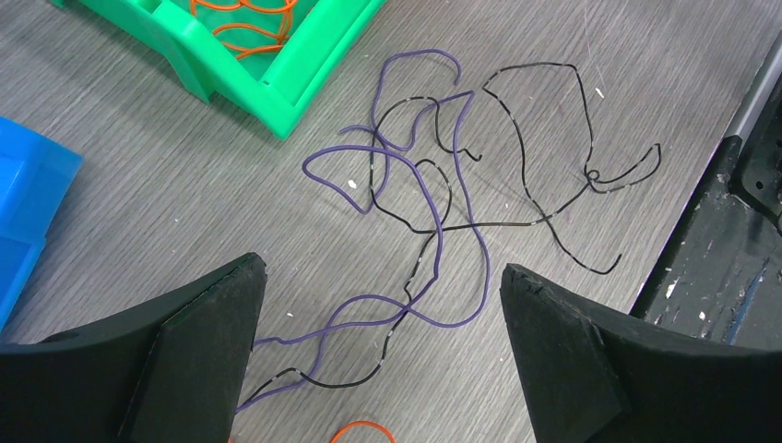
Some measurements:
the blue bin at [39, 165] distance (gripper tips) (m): 0.146
